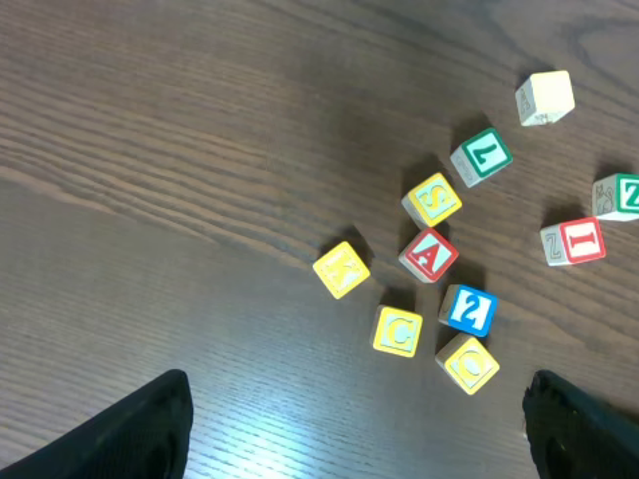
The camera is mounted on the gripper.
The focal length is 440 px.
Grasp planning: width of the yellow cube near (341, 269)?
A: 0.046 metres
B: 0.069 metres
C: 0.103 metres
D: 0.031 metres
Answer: D
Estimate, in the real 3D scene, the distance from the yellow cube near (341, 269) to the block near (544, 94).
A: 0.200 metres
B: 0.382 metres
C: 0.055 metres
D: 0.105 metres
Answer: A
